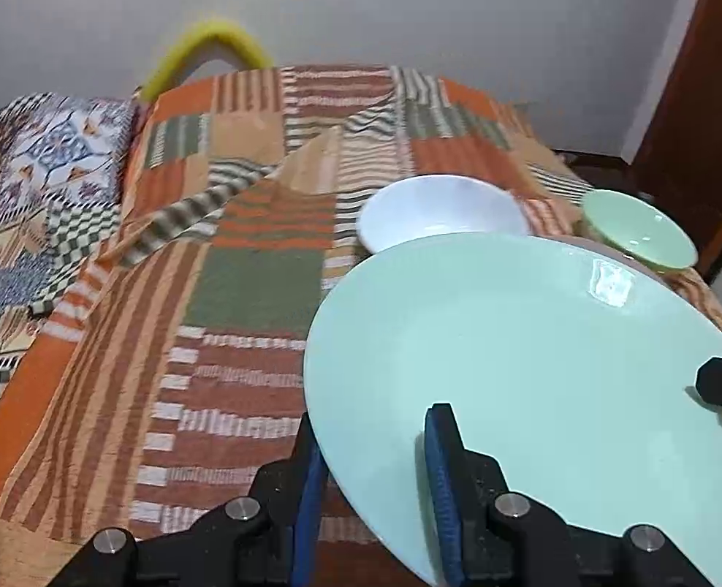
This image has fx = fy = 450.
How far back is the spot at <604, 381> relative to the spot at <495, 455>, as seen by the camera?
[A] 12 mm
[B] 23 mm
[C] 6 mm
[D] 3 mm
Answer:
B
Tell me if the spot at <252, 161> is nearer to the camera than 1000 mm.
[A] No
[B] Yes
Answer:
B
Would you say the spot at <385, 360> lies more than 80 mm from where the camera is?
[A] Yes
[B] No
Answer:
A
